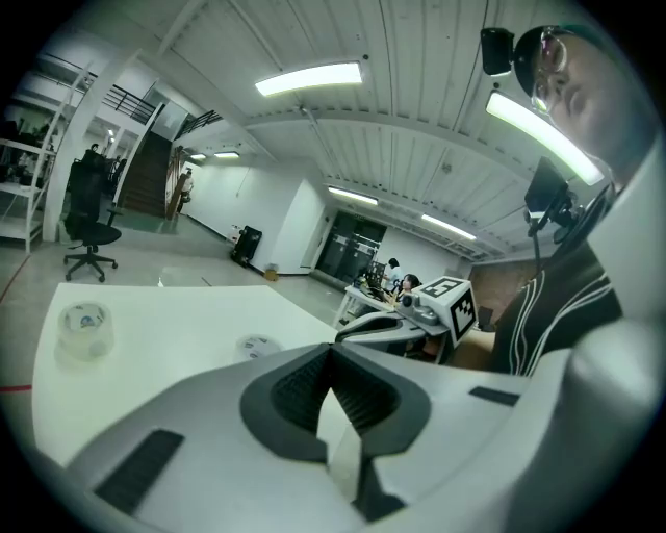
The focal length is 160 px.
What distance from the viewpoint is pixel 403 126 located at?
125.3 centimetres

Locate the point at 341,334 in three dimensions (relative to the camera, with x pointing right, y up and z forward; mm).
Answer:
(12, -85, 184)

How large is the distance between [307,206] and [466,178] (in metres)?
2.994

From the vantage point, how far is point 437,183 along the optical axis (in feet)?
6.665

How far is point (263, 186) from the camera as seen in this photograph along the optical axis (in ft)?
10.234

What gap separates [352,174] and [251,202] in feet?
7.551

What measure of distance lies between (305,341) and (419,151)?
7.953ft

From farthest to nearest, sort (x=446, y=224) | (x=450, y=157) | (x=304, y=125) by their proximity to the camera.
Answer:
(x=446, y=224) > (x=304, y=125) > (x=450, y=157)

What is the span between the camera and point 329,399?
285 millimetres

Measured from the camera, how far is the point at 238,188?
3326 millimetres

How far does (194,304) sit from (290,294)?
8.233 ft

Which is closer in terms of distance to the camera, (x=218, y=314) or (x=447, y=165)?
(x=218, y=314)

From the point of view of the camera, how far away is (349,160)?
2518 millimetres

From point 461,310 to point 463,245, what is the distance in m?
4.262

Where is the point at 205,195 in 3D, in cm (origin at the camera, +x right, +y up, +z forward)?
(-376.7, 212.0, 368.8)

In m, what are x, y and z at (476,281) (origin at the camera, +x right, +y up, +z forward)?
(3.720, -0.399, 3.206)

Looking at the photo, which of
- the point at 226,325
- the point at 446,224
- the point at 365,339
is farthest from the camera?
the point at 446,224

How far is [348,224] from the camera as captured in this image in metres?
4.277

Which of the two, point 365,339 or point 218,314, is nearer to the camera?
point 365,339

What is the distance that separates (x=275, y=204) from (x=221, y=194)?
198.5cm

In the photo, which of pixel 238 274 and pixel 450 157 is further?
pixel 238 274

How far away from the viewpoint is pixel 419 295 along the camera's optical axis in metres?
0.210

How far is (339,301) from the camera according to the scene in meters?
3.445
